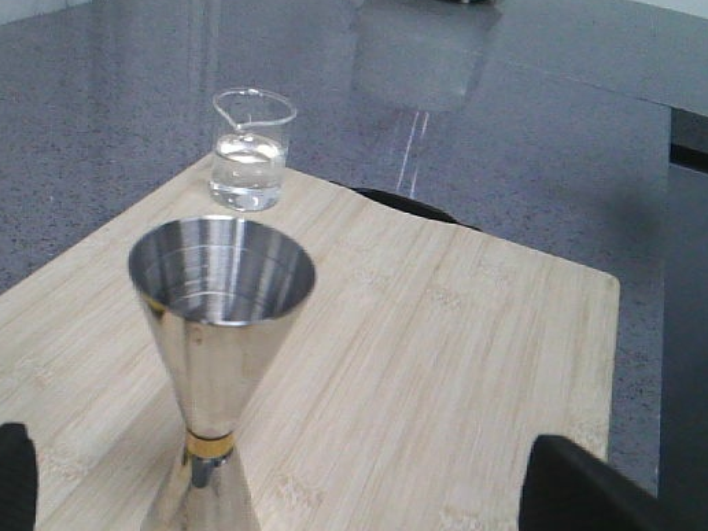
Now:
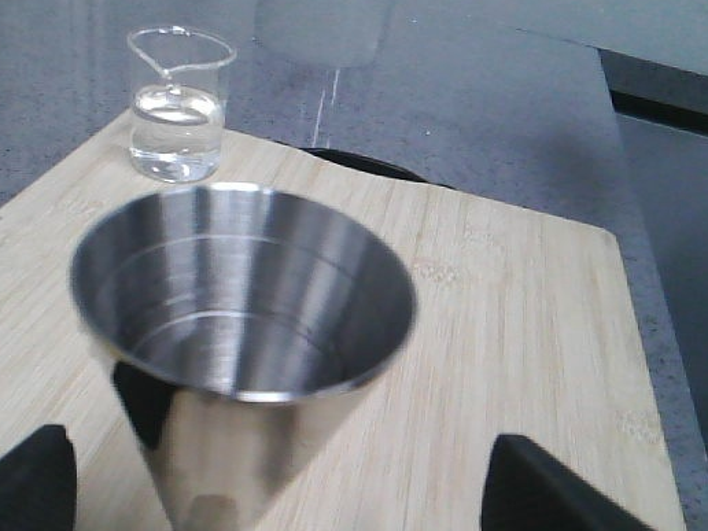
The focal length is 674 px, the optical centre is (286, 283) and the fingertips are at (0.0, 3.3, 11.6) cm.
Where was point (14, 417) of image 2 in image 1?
[102, 368]
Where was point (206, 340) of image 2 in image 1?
[206, 309]
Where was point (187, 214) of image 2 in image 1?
[195, 232]
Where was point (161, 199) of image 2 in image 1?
[181, 223]
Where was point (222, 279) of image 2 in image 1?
[215, 272]
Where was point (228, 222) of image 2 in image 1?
[218, 238]
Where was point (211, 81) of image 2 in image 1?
[277, 133]
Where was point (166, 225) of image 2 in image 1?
[184, 238]
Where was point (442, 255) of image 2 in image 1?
[453, 285]
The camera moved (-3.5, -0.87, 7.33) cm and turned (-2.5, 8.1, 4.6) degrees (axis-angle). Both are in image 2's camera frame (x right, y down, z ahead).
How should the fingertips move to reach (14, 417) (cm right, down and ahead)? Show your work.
Match in image 1: (102, 368)
Lens distortion: small
With the camera's turn undone = (102, 368) rotated by (2.5, -8.1, -4.6) degrees = (3, 361)
Disparity in y = 361 - 417 = -56 px
Pixels from centre = 361 - 283 = 78 px
Depth = (focal length * move down - pixels from centre * move ahead) / disparity = (674 * (-0.87) - 78 * 7.33) / (-56) = (-586.38 - 571.74) / (-56) = -1158.12 / (-56) = 20.7 cm
Right of the camera = (x - centre x) * depth / focal length = (14 - 286) * 20.7 / 674 = -8.4 cm
Down from the camera = (y - centre y) * depth / focal length = (417 - 283) * 20.7 / 674 = 4.1 cm
Offset = (right, down, depth) - fingertips = (-8.4, 4.1, 20.7) - (0.0, 3.3, 11.6) = (-8.4, 0.8, 9.1) cm
Is that point where the fingertips would close? no
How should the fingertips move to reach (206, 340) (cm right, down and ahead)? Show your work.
Match in image 1: (206, 309)
Lens distortion: small
With the camera's turn undone = (206, 309) rotated by (2.5, -8.1, -4.6) degrees = (109, 290)
Disparity in x = 109 - 206 = -97 px
Pixels from centre = 109 - 286 = -177 px
Depth = (focal length * move right - pixels from centre * move ahead) / disparity = (674 * (-3.5) - (-177) * 7.33) / (-97) = (-2359 - (-1297.41)) / (-97) = -1061.59 / (-97) = 10.9 cm
Right of the camera = (x - centre x) * depth / focal length = (206 - 286) * 10.9 / 674 = -1.3 cm
Down from the camera = (y - centre y) * depth / focal length = (340 - 283) * 10.9 / 674 = 0.9 cm
Offset = (right, down, depth) - fingertips = (-1.3, 0.9, 10.9) - (0.0, 3.3, 11.6) = (-1.3, -2.4, -0.7) cm
Is that point where the fingertips would close? no
